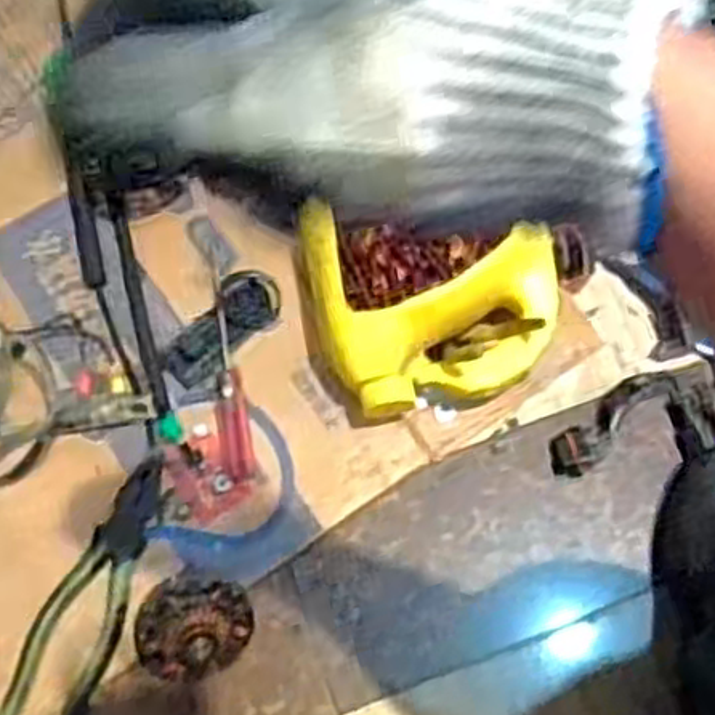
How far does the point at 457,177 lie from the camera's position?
20.9 cm

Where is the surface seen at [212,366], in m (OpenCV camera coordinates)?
(-0.111, 0.007, 0.833)

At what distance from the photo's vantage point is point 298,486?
80.8 cm

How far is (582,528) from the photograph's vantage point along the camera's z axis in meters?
0.80

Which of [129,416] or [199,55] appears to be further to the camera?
[129,416]

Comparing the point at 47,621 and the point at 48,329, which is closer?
the point at 47,621

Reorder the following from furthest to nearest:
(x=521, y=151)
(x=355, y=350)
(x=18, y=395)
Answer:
1. (x=18, y=395)
2. (x=355, y=350)
3. (x=521, y=151)

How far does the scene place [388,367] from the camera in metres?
0.77

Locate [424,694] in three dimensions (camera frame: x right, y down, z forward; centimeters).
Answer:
(4.8, 24.1, 76.4)

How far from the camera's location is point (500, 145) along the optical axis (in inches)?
8.01

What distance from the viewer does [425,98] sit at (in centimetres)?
20.1

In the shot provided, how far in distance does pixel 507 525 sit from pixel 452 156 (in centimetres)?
63.1

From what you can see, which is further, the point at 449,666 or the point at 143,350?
the point at 143,350

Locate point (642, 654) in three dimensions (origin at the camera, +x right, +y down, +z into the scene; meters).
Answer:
(0.209, 0.219, 0.770)

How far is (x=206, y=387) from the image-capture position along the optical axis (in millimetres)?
833

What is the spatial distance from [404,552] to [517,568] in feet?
0.28

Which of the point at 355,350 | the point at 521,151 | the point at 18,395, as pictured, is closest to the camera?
the point at 521,151

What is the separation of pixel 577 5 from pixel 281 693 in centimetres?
65.0

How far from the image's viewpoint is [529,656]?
77.3 cm

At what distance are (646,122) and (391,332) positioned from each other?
569mm

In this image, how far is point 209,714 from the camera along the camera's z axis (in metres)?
0.76

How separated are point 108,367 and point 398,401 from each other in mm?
237

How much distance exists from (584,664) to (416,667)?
123mm
